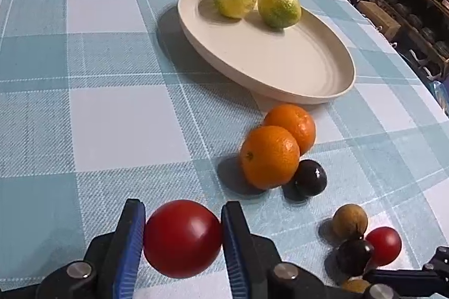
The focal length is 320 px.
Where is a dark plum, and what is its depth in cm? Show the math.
Pixel: (310, 179)
Opposite edges: (303, 196), (318, 162)
Size in pixels = √((318 - 303)² + (196 - 162)²) = 37 px
True size ≈ 2.9 cm
Depth = focal length · true size / size in pixels = 320 · 2.9 / 37 = 25.1 cm
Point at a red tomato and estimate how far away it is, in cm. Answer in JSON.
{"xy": [182, 239], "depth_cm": 11.4}
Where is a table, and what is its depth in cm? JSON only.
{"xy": [9, 71], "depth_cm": 26.1}
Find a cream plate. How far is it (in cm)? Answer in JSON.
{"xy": [296, 60], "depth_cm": 36.6}
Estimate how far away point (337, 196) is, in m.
0.256
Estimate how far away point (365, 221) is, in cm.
21.5
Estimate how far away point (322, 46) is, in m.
0.407
